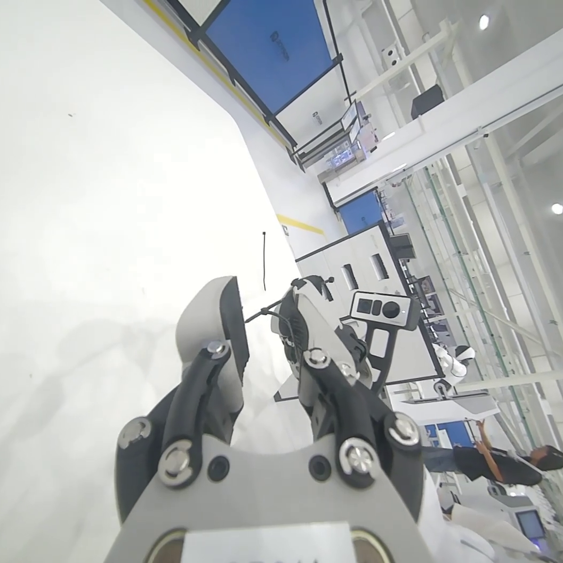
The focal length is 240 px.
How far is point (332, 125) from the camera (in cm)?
247.2
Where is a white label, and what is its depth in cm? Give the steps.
Location: (327, 542)
Edges: (184, 542), (351, 542)
Apparent size = 351 - 184 = 167 px
Actual size ≈ 3.3 cm
Depth = focal length · actual size / apparent size = 240 · 3.3 / 167 = 4.7 cm
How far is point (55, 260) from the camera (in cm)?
17.3
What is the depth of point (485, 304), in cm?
344.9
